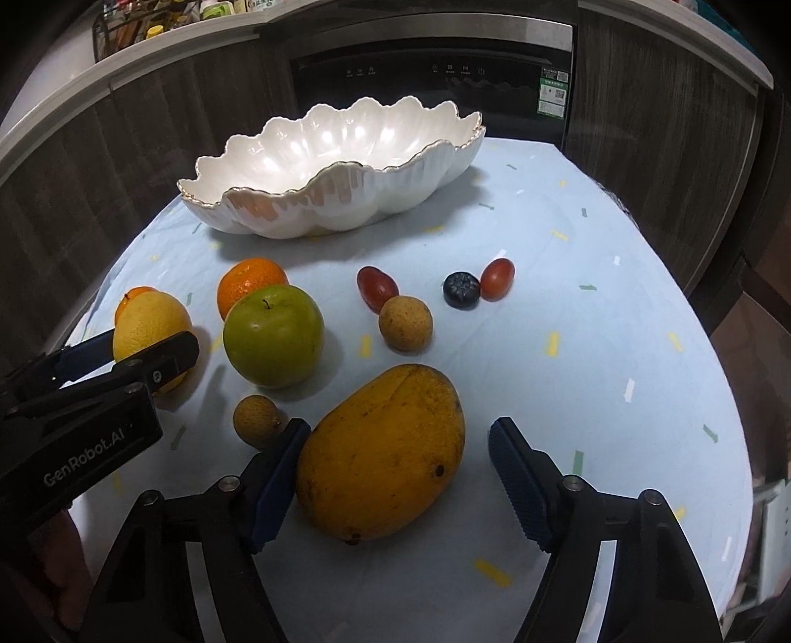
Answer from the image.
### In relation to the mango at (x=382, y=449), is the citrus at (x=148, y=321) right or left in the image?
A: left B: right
A

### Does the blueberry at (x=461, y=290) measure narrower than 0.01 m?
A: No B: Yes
A

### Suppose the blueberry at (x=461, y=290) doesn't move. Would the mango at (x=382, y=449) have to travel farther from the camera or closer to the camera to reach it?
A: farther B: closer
A

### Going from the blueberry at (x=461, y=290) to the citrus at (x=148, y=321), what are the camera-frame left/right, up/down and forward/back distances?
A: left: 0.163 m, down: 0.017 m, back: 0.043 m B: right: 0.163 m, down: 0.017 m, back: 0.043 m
A

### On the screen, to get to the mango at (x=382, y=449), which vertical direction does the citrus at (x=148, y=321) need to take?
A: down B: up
A

